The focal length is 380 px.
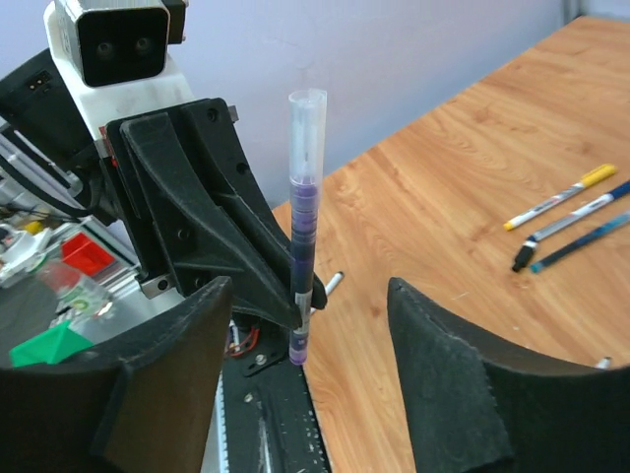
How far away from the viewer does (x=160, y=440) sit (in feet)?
0.262

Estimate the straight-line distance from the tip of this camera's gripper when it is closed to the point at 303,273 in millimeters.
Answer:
8

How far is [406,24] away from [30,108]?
66.1cm

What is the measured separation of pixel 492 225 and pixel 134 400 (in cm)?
50.2

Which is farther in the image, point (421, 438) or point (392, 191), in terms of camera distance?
point (392, 191)

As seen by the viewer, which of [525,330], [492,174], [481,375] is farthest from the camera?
[492,174]

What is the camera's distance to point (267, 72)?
684mm

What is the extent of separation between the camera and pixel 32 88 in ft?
0.686

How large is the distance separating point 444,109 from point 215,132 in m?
0.629

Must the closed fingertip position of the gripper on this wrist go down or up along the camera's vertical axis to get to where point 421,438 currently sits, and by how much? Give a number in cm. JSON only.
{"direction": "down", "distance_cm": 3.6}

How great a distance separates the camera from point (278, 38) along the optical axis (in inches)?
25.83

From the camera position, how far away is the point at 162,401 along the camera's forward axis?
3.18 inches

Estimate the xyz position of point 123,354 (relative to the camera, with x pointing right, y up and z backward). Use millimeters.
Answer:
(-37, -24, -75)

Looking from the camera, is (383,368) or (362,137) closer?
(383,368)

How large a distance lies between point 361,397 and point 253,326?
20.4cm

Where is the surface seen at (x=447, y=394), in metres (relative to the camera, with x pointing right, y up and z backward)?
(0.030, -0.036, -0.085)

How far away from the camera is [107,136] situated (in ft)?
0.582

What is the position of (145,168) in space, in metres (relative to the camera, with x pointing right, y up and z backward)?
(-0.077, 0.031, -0.177)

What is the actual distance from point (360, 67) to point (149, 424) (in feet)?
2.440

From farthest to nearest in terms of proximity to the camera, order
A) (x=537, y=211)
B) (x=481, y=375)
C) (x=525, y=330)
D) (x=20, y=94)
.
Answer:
(x=537, y=211)
(x=525, y=330)
(x=20, y=94)
(x=481, y=375)

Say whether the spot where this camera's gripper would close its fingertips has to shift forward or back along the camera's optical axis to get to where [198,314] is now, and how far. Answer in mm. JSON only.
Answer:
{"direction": "back", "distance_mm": 44}

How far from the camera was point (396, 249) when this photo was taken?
1.788 feet

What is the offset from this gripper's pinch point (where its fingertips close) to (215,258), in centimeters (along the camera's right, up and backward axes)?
(-4.3, 0.7, -4.5)

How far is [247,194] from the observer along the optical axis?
19.2 centimetres

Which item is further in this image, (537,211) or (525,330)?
(537,211)

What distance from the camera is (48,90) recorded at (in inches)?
8.37

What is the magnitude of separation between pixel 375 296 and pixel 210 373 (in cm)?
40.8
